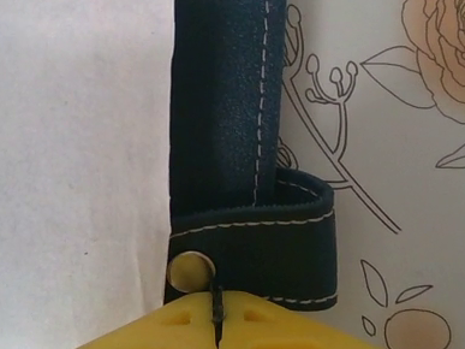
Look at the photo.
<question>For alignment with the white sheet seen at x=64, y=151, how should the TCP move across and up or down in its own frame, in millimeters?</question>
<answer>left by 28 mm and up by 34 mm</answer>
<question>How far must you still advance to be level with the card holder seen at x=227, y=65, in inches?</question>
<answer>0.6 in</answer>
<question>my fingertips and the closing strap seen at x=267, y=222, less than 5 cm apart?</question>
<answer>yes</answer>
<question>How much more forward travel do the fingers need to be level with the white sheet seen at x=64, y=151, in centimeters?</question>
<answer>0.6 cm</answer>
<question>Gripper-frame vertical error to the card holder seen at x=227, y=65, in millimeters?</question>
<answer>up by 47 mm</answer>
